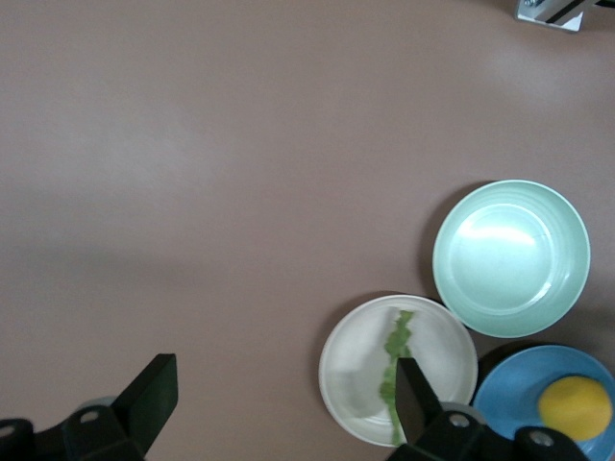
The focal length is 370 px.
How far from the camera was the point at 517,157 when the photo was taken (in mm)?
471

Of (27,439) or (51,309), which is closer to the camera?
(27,439)

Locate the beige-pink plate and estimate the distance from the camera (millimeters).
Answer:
(350,376), 476 millimeters

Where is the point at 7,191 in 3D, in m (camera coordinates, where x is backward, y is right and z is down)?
(-0.457, -0.376, -0.053)

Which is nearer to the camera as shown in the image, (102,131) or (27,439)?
(27,439)

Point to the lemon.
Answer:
(576, 406)

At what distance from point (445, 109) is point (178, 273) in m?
0.39

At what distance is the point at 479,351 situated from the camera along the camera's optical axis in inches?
19.12

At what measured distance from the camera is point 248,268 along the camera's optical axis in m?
0.47

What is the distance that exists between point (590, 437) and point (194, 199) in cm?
55.8

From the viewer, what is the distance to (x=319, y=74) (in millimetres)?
457

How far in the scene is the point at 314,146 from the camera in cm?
46.4

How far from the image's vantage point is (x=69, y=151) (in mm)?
456

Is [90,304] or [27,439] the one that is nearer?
[27,439]

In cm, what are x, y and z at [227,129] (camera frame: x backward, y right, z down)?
(-45.9, -10.3, -13.0)

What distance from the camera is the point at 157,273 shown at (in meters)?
0.47

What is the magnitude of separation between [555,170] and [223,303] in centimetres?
45.8

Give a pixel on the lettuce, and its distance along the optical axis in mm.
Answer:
(394, 348), 477 mm

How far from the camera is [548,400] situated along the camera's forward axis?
457 mm

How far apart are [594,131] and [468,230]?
207mm

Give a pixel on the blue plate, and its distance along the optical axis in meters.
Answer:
[509,384], 0.477 meters
